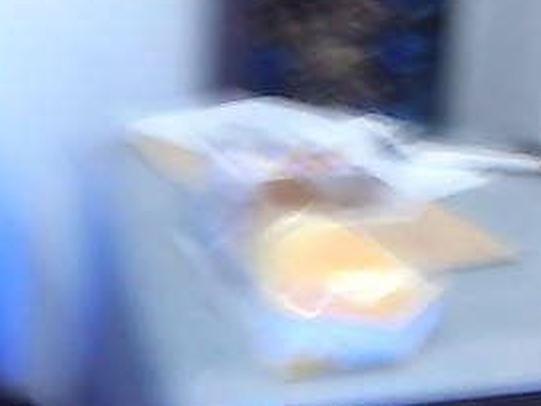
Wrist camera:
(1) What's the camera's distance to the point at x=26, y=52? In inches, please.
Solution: 34.1 in
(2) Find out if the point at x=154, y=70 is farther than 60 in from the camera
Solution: no
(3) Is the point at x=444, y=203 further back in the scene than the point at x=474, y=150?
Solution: no
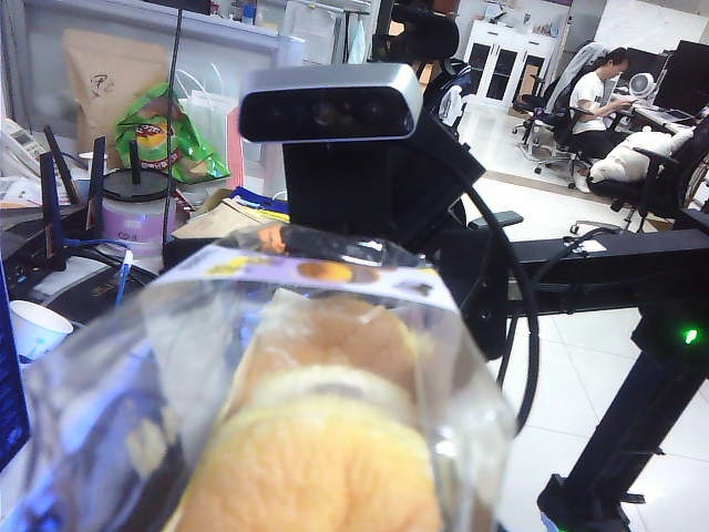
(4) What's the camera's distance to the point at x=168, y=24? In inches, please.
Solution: 42.0 in
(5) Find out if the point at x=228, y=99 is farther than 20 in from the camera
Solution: yes
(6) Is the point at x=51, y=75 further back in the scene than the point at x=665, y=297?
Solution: yes
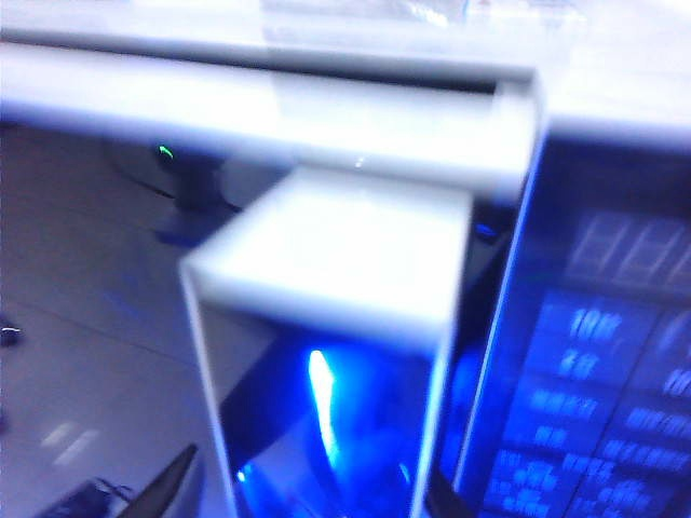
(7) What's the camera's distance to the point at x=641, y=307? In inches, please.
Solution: 4.9 in
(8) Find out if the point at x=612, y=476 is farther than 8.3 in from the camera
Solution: no
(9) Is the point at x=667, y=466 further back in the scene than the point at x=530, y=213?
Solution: yes
